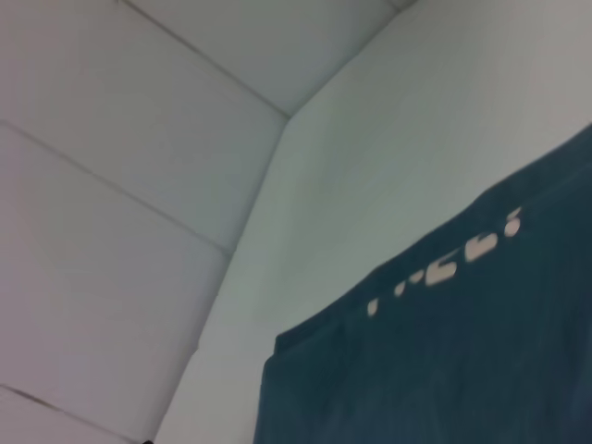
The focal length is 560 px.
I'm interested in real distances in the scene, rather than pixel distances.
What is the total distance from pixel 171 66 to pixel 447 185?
2.586ft

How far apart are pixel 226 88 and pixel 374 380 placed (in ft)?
2.917

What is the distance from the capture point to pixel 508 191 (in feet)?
1.541

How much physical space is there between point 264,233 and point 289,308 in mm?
296

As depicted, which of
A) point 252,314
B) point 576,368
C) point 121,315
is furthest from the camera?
point 121,315

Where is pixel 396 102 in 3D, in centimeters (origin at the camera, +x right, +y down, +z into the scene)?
(13.4, -17.3, 79.6)

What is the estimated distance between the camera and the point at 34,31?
1025 millimetres

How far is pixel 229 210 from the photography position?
1.154m

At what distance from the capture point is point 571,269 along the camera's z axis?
370mm

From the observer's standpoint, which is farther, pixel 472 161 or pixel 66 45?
pixel 66 45

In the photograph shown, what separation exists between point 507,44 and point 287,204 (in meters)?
0.467

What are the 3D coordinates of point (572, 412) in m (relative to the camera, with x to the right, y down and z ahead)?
(0.151, 0.105, 0.315)

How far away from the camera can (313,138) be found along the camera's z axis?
1065 millimetres

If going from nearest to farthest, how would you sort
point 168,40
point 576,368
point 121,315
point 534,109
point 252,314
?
point 576,368 < point 534,109 < point 252,314 < point 121,315 < point 168,40

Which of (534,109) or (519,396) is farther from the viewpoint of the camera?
(534,109)

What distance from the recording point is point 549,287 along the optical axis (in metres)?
0.378

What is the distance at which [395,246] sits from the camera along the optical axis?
0.578 metres

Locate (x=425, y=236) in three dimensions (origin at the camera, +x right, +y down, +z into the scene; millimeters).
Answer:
(120, 12, 539)

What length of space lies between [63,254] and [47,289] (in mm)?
63

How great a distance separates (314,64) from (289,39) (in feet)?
0.249

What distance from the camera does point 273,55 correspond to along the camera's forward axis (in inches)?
46.13

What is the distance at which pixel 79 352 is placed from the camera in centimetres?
89.8

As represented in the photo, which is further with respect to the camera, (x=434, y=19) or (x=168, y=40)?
(x=168, y=40)
